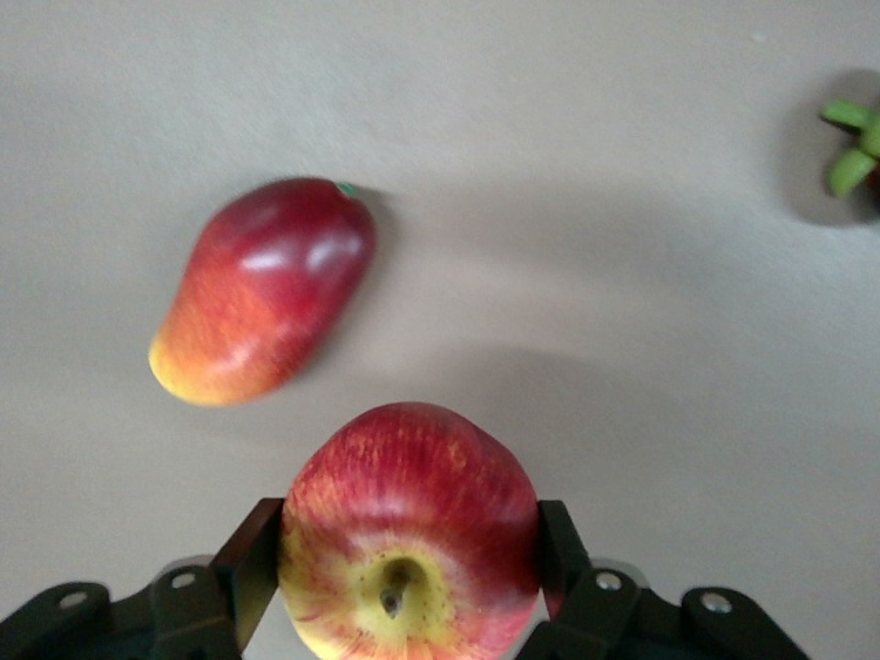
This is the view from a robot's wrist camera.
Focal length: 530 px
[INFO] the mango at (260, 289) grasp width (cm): 6
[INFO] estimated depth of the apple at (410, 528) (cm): 13
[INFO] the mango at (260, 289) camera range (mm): 208
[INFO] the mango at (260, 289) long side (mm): 115
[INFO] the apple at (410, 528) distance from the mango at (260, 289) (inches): 5
